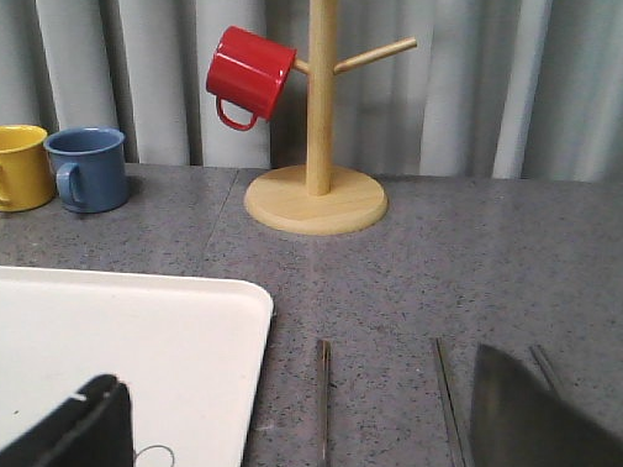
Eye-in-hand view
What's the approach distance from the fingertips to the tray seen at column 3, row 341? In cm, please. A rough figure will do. Estimated 28 centimetres.
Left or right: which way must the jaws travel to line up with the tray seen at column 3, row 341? Left for the tray seen at column 3, row 341.
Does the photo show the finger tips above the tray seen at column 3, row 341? No.
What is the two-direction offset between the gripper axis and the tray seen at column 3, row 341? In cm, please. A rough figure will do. You'd move 21 centimetres left and 14 centimetres down.
